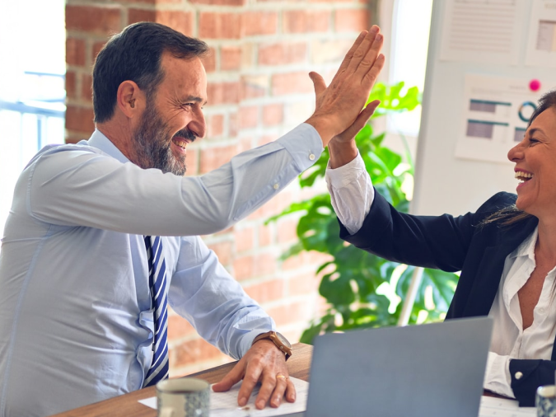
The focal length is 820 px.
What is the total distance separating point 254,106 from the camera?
299cm

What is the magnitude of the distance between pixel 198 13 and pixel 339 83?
1.10 meters

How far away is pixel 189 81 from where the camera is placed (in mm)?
1730

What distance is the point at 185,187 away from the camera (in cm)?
143

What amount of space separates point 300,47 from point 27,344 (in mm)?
1943

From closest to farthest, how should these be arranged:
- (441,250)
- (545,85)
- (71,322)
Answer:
(71,322) < (441,250) < (545,85)

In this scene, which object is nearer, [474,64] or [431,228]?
[431,228]

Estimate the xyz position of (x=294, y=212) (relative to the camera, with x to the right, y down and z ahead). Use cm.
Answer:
(7, 1, 322)

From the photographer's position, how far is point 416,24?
343 cm

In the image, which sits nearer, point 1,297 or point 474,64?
point 1,297

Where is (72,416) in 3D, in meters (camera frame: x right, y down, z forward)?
(-0.33, 0.33, 1.32)

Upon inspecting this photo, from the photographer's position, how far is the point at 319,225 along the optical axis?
2957mm

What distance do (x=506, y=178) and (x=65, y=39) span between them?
149cm

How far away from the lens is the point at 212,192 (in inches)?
56.1

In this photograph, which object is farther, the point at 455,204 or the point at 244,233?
the point at 244,233

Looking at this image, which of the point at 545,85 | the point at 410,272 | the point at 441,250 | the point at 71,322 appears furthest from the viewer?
the point at 410,272

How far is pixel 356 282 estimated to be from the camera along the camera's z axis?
9.76 ft

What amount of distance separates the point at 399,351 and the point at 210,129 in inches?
64.8

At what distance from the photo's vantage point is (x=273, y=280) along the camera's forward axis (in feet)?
10.6

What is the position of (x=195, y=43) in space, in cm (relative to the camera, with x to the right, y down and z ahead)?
(-17, -35, 174)

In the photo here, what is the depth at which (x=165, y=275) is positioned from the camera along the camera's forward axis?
5.54 feet

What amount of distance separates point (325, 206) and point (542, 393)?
6.09 feet

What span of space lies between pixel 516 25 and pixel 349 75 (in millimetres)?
1020
